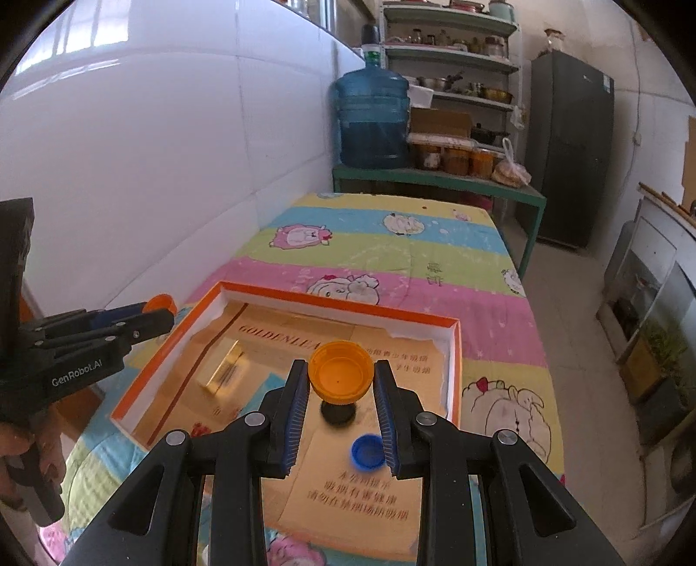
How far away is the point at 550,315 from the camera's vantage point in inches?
40.20

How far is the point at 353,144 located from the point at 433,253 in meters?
0.690

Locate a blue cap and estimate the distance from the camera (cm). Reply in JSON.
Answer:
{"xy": [367, 453], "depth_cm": 18.6}

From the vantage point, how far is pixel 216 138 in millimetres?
361

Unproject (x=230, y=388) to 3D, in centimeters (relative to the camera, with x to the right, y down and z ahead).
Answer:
(-11.3, 9.0, 23.8)

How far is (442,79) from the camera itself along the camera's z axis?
1319 millimetres

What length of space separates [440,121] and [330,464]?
1093 millimetres

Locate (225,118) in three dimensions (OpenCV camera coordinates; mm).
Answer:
(-211, -316, 364)

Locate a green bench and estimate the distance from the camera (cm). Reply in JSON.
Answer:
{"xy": [435, 180], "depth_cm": 83.9}

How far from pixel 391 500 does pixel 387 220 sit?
1.632 feet

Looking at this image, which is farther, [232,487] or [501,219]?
[501,219]

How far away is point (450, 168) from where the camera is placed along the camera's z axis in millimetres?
860

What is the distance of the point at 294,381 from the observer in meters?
0.095

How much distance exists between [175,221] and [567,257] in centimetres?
217.4

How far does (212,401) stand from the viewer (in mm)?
226

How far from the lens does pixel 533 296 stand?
3.722 feet

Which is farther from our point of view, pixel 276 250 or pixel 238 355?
pixel 276 250

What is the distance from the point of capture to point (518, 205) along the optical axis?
5.839 feet

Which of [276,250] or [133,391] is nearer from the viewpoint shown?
[133,391]

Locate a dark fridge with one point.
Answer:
(570, 148)

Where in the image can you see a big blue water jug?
(373, 117)

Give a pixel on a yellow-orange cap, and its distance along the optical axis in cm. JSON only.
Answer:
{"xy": [341, 375], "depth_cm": 11.7}

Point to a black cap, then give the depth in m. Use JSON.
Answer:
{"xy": [337, 412], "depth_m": 0.208}
